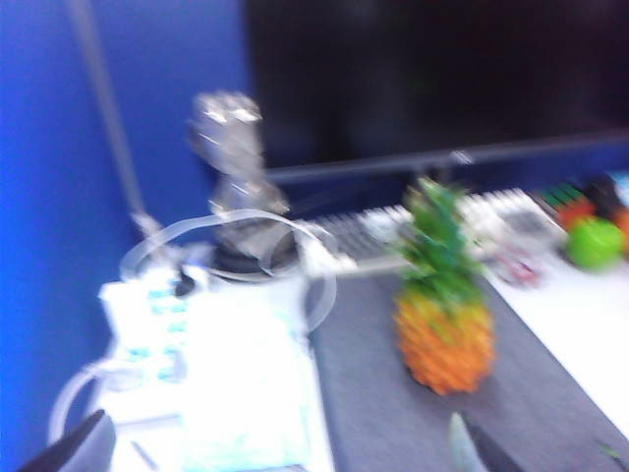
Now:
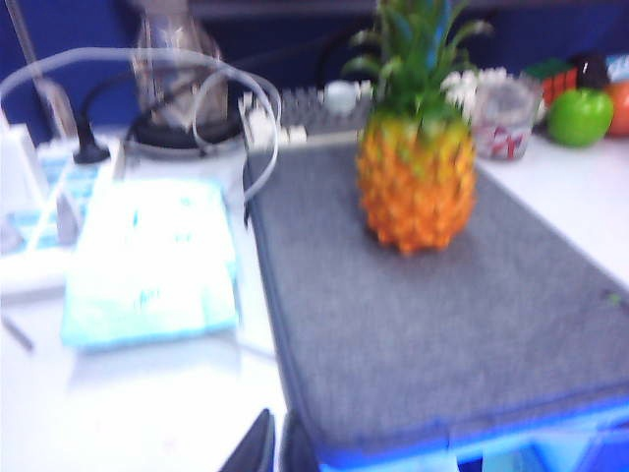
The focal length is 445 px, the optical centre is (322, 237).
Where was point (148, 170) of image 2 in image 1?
[227, 292]
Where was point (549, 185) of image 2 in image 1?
[567, 317]
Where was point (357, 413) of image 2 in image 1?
out of view
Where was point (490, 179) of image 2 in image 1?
[512, 317]
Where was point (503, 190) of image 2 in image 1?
[524, 328]
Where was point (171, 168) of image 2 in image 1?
[244, 291]
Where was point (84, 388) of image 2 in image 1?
out of view
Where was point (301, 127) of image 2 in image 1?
[349, 255]
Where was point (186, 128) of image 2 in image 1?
[257, 258]
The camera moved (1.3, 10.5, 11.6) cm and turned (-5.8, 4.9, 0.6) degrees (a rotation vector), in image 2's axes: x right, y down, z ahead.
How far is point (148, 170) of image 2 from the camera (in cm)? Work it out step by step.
Same point in image 1: (227, 292)
Lens distortion: small
Corrected for the turn = (227, 292) rotated by (5.8, -4.9, -0.6) degrees = (188, 249)
Shift in y = 249 - 170 = 79 px
Pixels from centre = 249 - 237 = 12 px
Depth = (focal length · move down - pixels from centre · move ahead) / shift = (445 · 10.5 - 12 · 11.6) / 79 = (4672.5 - 139.2) / 79 = 4533.3 / 79 = 57.4 cm
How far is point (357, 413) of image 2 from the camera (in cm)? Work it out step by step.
Same point in image 1: out of view, so can't triangulate
Depth ≈ 24.6 cm
